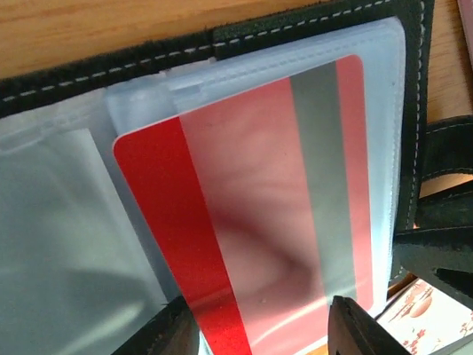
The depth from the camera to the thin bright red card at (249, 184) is 77 mm.
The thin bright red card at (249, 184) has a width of 55 mm.
